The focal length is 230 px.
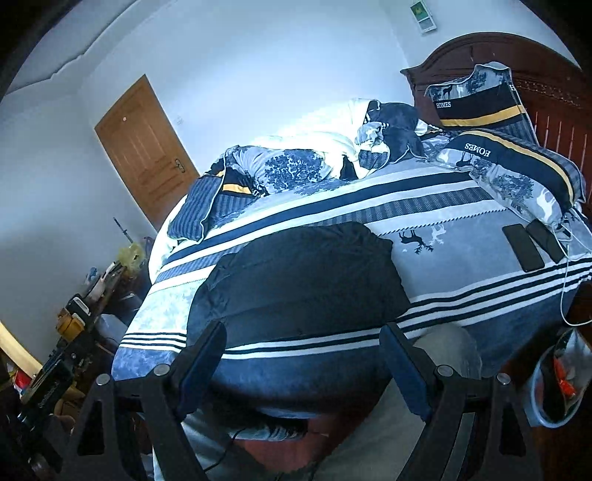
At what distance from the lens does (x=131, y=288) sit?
1521 mm

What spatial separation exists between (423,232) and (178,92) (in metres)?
2.400

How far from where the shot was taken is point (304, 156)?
1034 mm

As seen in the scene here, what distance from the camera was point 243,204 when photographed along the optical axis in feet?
3.959

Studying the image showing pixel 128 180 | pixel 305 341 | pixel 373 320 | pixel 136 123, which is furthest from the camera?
pixel 128 180

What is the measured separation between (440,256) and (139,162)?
285.0 centimetres

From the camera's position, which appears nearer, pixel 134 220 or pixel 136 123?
pixel 136 123

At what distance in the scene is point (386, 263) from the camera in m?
0.454

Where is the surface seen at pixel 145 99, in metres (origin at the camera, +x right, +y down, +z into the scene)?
(-1.605, -1.674, 1.505)

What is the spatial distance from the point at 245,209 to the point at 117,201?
204.3 centimetres

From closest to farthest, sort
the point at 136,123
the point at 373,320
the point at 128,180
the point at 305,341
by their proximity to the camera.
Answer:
the point at 373,320, the point at 305,341, the point at 136,123, the point at 128,180

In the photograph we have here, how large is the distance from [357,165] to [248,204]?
61.9 cm

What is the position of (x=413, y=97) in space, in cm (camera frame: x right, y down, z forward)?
(111.5, -158.9, 159.5)

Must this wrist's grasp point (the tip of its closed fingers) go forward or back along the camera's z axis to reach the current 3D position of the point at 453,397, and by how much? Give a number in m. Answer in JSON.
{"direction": "back", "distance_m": 0.071}

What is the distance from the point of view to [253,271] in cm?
53.9

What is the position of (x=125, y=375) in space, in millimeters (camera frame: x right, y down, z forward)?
(-609, 405, 541)

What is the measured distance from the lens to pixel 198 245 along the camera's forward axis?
43.19 inches

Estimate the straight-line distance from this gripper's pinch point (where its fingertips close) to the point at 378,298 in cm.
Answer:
31.3

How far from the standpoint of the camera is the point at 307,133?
1.045 m

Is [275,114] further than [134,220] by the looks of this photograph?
No

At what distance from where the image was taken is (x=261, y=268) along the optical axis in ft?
1.739

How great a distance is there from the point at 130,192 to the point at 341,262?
114.29 inches

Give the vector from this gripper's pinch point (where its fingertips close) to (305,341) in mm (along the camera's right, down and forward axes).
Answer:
(11, 134, 328)

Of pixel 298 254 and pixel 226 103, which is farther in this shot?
pixel 226 103

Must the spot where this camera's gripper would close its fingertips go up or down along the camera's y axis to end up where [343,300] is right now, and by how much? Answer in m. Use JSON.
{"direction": "down", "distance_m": 0.041}

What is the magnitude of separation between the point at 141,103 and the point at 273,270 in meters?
2.540

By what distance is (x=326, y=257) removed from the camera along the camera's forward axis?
1.625 feet
